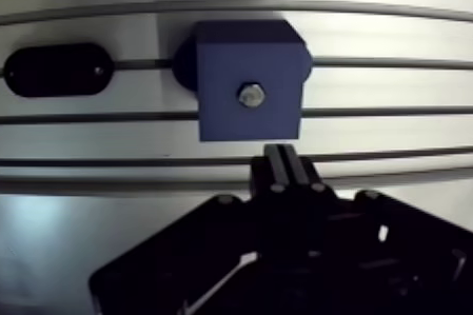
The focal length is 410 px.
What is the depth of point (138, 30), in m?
0.330
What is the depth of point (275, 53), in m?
0.268
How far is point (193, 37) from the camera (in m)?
0.329
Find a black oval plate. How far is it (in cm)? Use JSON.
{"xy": [65, 69], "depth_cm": 33.1}
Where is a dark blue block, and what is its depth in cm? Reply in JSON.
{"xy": [250, 51], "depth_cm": 26.7}
